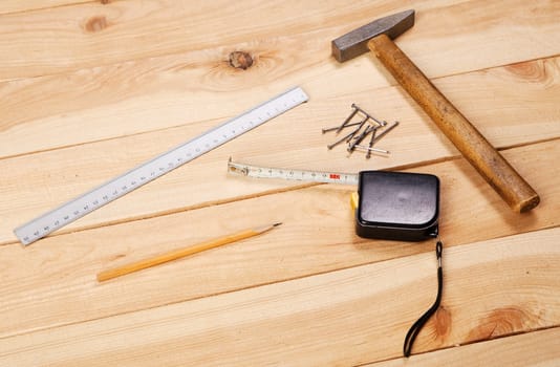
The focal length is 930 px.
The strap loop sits 0.807 m from the camera.
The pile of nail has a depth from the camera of 0.897 m.
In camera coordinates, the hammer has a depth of 0.869 m.
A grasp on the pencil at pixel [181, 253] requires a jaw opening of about 0.008 m.
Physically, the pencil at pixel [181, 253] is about 0.172 m in length.
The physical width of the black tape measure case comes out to 0.072 m.
